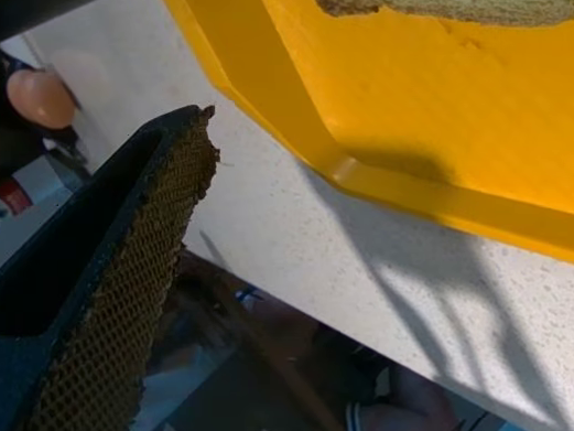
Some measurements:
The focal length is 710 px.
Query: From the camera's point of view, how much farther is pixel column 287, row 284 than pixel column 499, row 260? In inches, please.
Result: 11.2
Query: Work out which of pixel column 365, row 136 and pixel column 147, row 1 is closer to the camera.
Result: pixel column 365, row 136
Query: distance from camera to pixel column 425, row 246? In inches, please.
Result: 13.2
